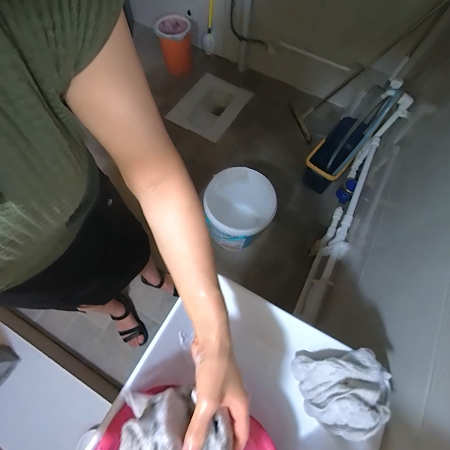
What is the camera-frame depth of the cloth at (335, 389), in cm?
40.6
